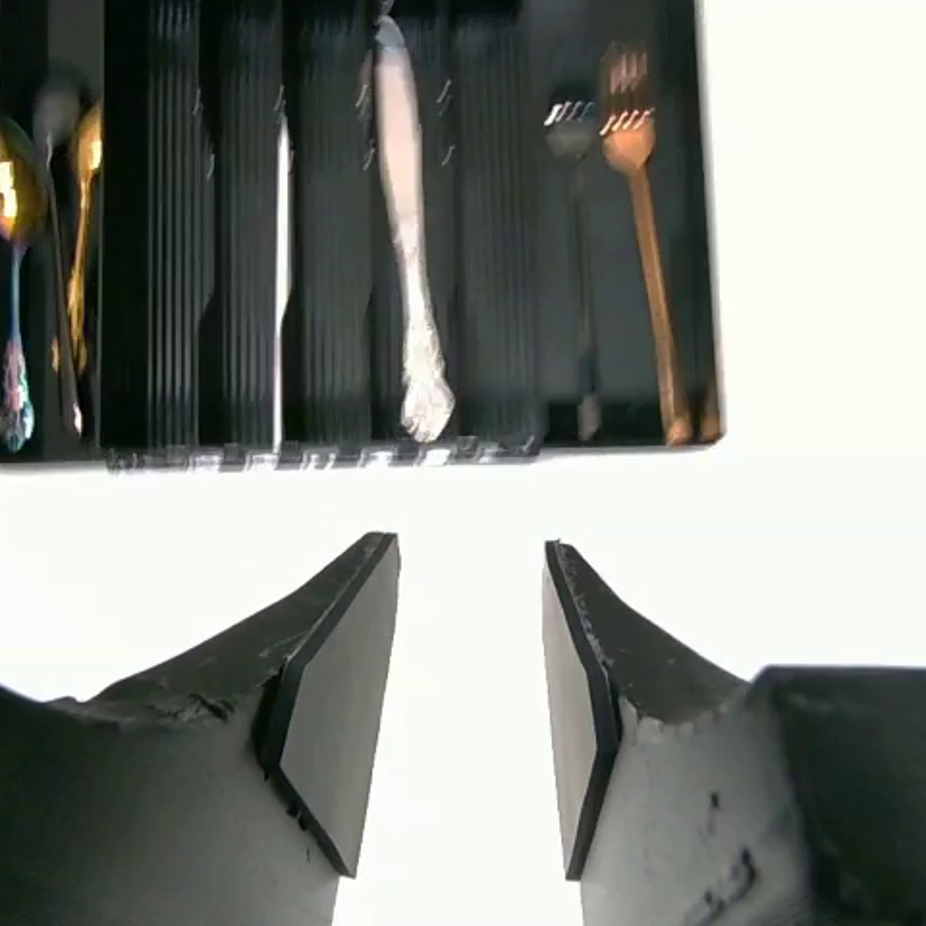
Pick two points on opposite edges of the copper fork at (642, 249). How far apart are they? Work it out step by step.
Actual span ≈ 21.7 cm
Opposite edges: (618, 44), (665, 441)
Span in the image = √((665 − 618)² + (441 − 44)²) = 400 px
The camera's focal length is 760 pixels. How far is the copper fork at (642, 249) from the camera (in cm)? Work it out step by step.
Depth = focal length × actual span ÷ span in the image = 760 × 21.7 ÷ 400 = 41.2 cm
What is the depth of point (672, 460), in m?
0.398
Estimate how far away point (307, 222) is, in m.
0.404
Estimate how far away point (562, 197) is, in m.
0.405
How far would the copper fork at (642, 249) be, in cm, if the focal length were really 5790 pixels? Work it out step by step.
Depth = focal length × actual span ÷ span in the image = 5790 × 21.7 ÷ 400 = 314.1 cm
